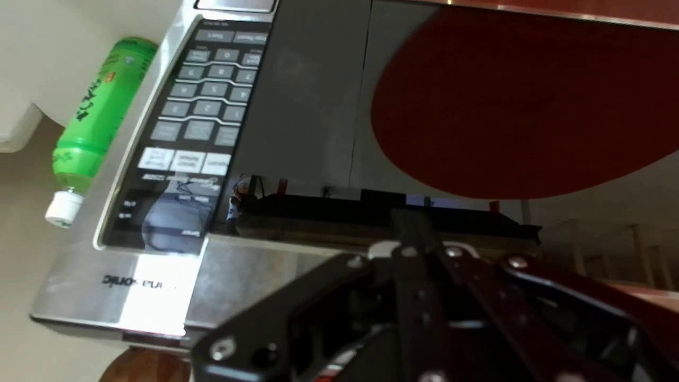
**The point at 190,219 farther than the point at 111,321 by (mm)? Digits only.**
28

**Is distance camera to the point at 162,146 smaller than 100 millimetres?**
no

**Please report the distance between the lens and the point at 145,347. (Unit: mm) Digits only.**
205

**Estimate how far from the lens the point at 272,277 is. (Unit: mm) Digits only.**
175

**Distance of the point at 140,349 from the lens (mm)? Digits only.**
211

